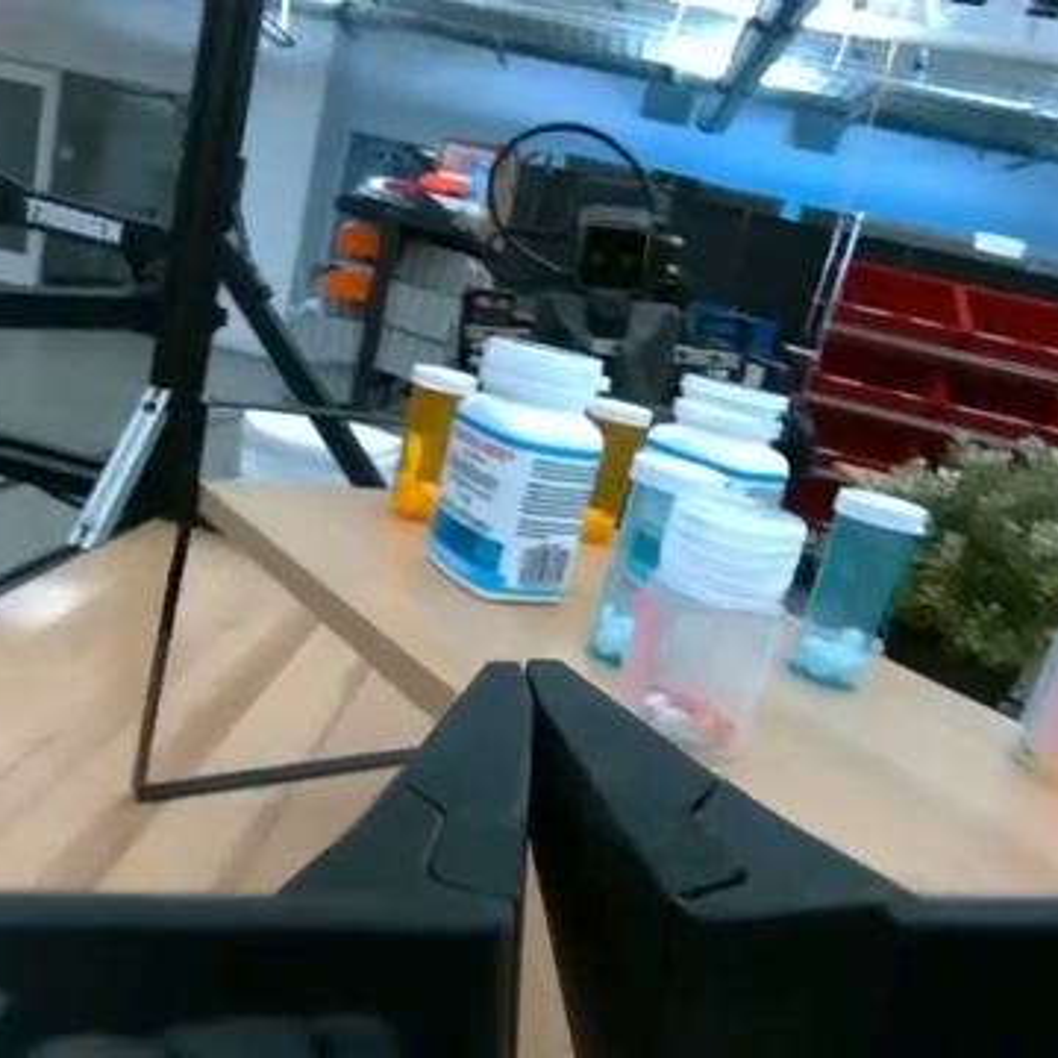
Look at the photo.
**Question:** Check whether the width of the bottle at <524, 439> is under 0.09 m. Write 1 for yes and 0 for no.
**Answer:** 1

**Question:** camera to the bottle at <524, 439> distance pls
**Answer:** 0.30 m, roughly.

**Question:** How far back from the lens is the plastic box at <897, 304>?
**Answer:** I'd say 3.89 m.

